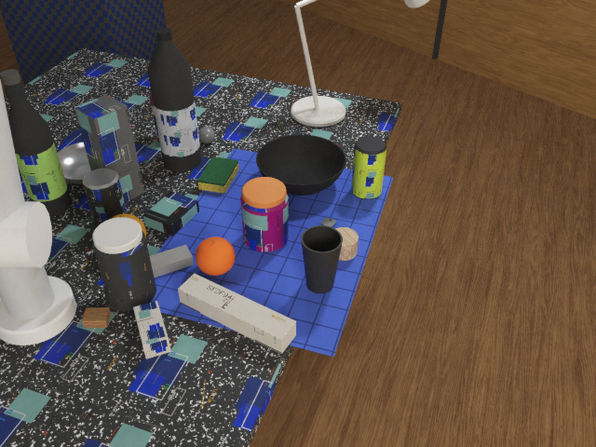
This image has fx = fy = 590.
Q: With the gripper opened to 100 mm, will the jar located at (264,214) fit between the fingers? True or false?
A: true
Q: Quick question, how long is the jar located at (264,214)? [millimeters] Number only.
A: 141
